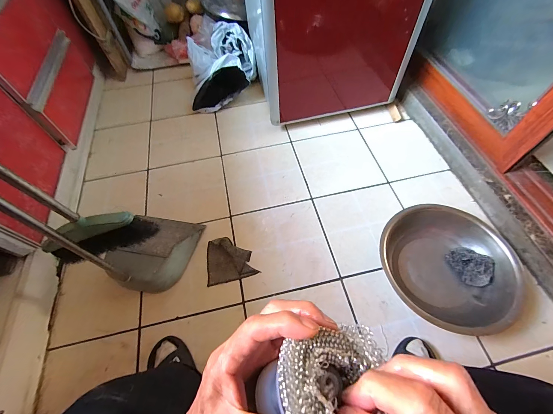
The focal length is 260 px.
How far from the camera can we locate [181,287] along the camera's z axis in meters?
0.806

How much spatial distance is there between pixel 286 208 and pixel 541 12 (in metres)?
1.215

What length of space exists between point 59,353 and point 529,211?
1.453 meters

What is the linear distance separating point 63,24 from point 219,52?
64.7 centimetres

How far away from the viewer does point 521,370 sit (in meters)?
0.665

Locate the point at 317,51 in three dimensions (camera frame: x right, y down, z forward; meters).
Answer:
(0.243, -0.913, 1.525)

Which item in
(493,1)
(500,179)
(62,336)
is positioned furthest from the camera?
(493,1)

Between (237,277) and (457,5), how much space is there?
4.295 feet

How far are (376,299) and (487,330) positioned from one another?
0.851ft

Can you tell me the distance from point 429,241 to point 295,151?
1.898 feet

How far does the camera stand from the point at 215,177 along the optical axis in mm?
1013

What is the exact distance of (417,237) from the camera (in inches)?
31.96

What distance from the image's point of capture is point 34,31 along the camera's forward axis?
0.983 metres

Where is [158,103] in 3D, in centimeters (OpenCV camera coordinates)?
(-56.8, -49.6, 124.4)

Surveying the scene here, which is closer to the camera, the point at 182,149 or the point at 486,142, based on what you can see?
the point at 486,142

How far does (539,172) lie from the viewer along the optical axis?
86.9 centimetres

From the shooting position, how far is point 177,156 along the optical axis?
1.094 metres

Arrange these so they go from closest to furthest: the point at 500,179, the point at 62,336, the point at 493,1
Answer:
the point at 62,336
the point at 500,179
the point at 493,1

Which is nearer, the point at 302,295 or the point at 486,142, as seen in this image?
the point at 302,295

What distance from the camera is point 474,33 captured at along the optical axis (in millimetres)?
1055

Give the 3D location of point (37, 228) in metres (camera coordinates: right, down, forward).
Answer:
(-0.443, 0.039, 0.479)

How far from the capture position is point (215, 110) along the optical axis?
1.196 m
